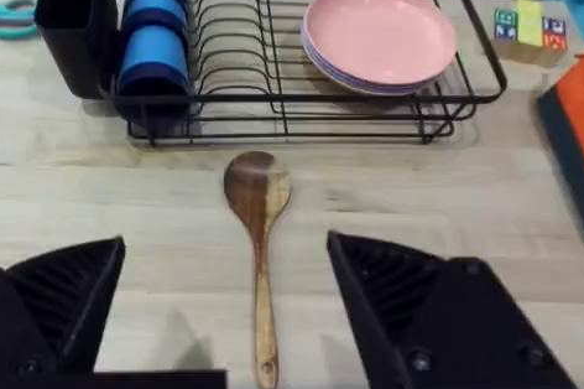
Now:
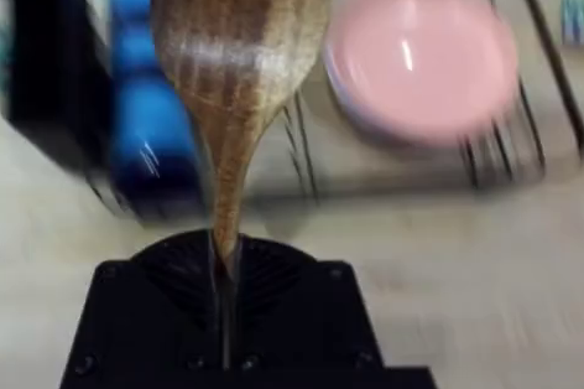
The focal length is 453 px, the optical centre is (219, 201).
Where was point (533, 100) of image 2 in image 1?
[470, 78]
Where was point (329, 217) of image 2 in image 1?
[297, 152]
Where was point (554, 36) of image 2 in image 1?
[487, 33]
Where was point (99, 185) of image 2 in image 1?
[100, 117]
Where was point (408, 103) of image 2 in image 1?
[365, 64]
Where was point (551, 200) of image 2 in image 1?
[485, 150]
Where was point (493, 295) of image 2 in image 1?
[435, 219]
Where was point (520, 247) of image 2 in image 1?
[459, 184]
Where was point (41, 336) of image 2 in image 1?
[37, 229]
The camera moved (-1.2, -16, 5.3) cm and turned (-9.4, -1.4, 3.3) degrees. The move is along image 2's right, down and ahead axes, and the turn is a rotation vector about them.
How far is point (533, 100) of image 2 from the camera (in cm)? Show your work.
In image 1: (470, 78)
Lens distortion: small
Without the rotation = (470, 78) rotated by (9.4, 1.4, -3.3) degrees = (491, -25)
Parallax in y = -25 - 100 = -125 px
Pixels from centre = -25 - 201 = -226 px
Depth = (focal length * move down - pixels from centre * move ahead) / parallax = (453 * (-16) - (-226) * 5.3) / (-125) = (-7248 - (-1197.8)) / (-125) = -6050.2 / (-125) = 48.4 cm
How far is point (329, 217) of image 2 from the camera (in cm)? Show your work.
In image 1: (297, 152)
Lens distortion: small
Without the rotation = (297, 152) rotated by (9.4, 1.4, -3.3) degrees = (306, 69)
Parallax in y = 69 - 217 = -148 px
Pixels from centre = 69 - 201 = -132 px
Depth = (focal length * move down - pixels from centre * move ahead) / parallax = (453 * (-16) - (-132) * 5.3) / (-148) = (-7248 - (-699.6)) / (-148) = -6548.4 / (-148) = 44.2 cm
